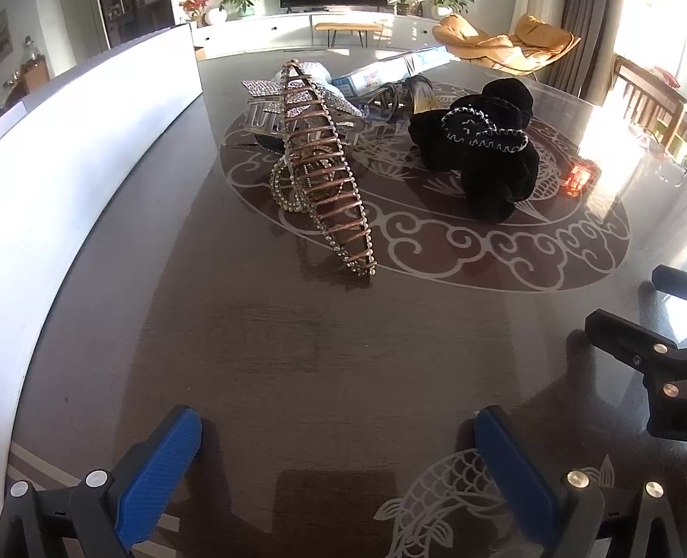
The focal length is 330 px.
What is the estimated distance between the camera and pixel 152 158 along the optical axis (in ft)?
0.758

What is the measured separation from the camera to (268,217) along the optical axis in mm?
176

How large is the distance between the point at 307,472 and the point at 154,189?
0.209m

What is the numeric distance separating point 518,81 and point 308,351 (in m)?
0.314

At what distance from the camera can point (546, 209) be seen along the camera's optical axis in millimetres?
193

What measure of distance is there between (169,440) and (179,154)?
0.230m

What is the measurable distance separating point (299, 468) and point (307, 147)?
131 mm

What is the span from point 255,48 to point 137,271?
299.8 cm

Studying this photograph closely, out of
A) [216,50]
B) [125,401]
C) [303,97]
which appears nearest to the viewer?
[125,401]

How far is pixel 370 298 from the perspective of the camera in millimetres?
143

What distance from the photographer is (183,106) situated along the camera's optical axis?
29.2cm

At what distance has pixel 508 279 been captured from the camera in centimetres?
15.3

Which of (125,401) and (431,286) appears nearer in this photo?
(125,401)

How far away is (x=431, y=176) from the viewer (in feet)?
0.674

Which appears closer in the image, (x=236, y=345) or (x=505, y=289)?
(x=236, y=345)

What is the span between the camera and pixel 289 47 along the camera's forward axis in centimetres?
225.5

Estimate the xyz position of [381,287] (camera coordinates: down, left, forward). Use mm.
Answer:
(4, -17, 148)

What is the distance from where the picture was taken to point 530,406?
0.112 meters

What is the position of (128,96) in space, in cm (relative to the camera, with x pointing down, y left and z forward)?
(-15.6, 17.1, 19.3)

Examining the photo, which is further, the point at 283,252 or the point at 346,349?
the point at 283,252

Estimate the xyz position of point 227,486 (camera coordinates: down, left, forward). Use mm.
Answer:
(72, 41, 93)

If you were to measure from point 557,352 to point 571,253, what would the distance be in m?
0.078

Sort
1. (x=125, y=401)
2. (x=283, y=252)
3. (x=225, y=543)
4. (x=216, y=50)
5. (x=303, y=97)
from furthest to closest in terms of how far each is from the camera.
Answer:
(x=216, y=50) → (x=283, y=252) → (x=303, y=97) → (x=125, y=401) → (x=225, y=543)
